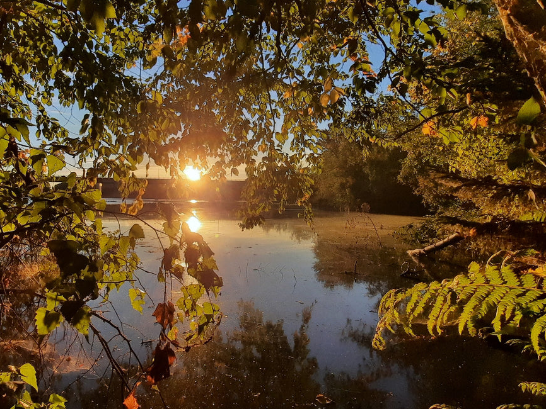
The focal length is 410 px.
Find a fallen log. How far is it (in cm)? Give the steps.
Pixel: (432, 250)
Endpoints: (401, 274), (461, 233)
Size in the image = √((461 - 401)² + (274 - 233)²) = 73 px
Real size ≈ 88.4 cm
Distance from the camera = focal length · real size / size in the image = 410 · 88.4 / 73 = 496.5 cm
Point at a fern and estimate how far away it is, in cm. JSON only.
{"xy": [496, 304], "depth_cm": 108.4}
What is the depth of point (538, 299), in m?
1.041
